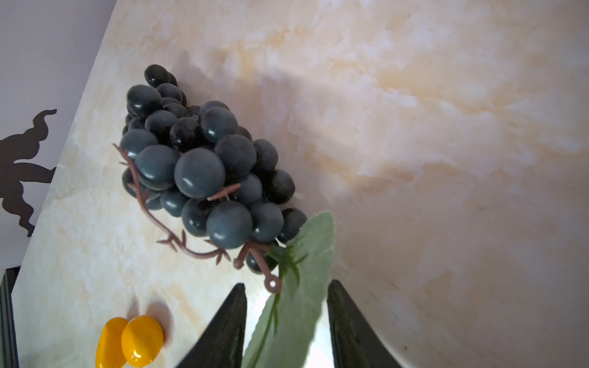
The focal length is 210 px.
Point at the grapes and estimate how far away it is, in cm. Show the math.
Location: (204, 166)
Opposite edges: (176, 185), (221, 162)
Size in the image = √((221 − 176)² + (185 − 162)²) = 51 px
True size ≈ 1.9 cm
Distance = focal length × true size / size in the image = 210 × 1.9 / 51 = 7.8 cm
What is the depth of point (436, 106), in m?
0.095
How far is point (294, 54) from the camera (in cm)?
13.8
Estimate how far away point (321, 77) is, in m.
0.126
